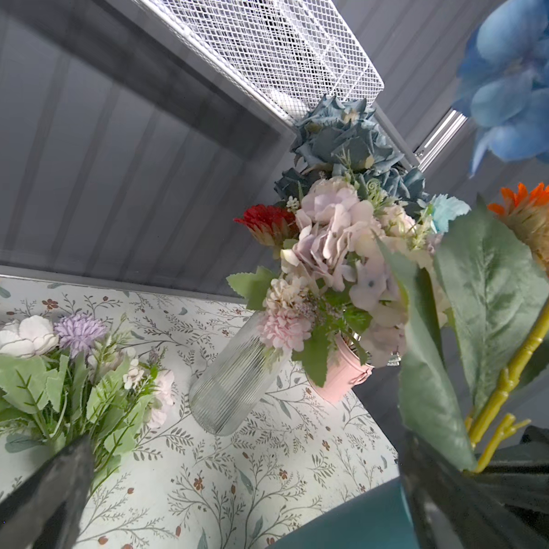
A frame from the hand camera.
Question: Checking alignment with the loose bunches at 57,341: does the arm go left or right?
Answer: Left, no doubt.

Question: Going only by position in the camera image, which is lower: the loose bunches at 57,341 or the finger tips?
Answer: In the camera image, the finger tips appear lower than the loose bunches at 57,341.

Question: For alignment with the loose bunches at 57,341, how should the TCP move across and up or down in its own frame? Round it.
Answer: The gripper should go 18 centimetres left and 10 centimetres down.

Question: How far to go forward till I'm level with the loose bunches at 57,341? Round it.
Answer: Estimated 17 centimetres.

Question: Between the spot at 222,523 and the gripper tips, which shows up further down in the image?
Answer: The spot at 222,523 is further down in the image.

